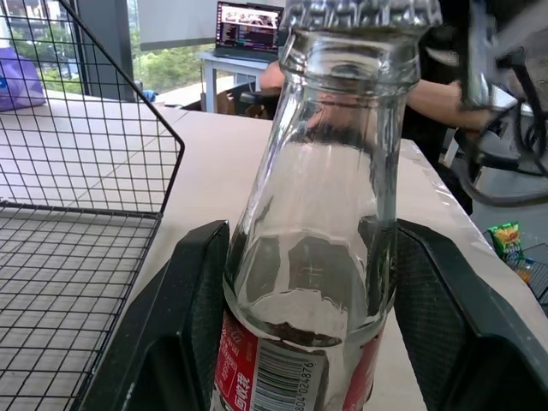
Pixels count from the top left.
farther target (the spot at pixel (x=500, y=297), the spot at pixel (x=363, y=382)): the spot at pixel (x=363, y=382)
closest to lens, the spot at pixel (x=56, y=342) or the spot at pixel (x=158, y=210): the spot at pixel (x=56, y=342)
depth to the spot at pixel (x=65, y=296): 0.207 m
